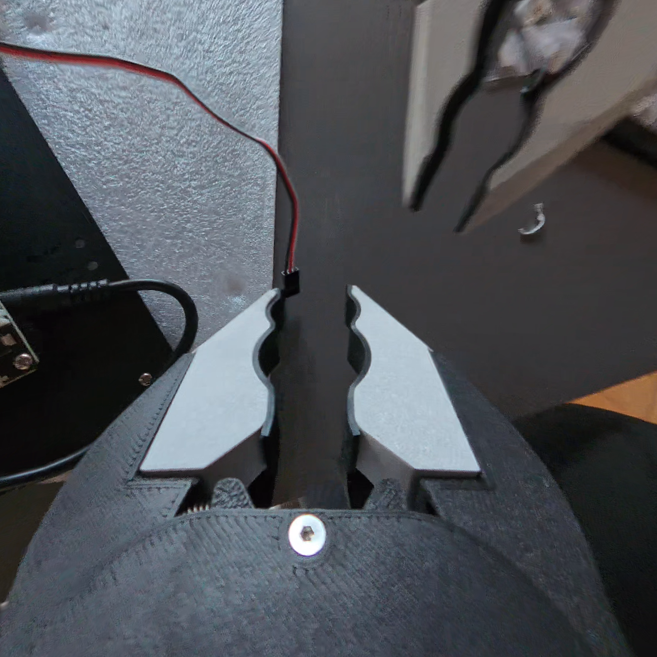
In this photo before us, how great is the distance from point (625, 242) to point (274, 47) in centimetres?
27.5

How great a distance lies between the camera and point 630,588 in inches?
6.75

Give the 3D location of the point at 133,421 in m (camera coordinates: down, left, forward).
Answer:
(0.022, 0.047, 0.073)

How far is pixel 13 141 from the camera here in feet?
0.371

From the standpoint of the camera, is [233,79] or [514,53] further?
[514,53]

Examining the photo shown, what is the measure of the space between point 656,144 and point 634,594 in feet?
0.973

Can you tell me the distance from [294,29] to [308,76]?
0.027 metres

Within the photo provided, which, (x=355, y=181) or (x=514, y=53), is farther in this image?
(x=514, y=53)

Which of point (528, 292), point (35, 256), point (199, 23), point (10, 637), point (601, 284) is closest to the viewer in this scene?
point (10, 637)

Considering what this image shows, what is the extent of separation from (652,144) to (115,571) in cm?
37.8

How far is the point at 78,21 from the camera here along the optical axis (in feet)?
0.421

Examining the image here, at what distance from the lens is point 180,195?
5.43 inches

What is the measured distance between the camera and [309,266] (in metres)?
0.160

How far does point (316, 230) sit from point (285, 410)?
0.305 feet

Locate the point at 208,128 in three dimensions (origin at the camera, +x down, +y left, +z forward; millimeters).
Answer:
(-96, 58, 144)

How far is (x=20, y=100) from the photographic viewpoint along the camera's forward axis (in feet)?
0.375

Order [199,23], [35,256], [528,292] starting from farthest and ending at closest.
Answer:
[528,292]
[199,23]
[35,256]

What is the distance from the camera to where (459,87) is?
0.103 meters

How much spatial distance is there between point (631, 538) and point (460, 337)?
146 mm

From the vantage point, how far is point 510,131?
0.212 meters

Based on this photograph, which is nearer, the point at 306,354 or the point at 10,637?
the point at 10,637

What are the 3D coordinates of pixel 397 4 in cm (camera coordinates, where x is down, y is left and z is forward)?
(-20.1, -4.2, 18.8)

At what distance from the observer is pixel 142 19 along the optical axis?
5.39 inches
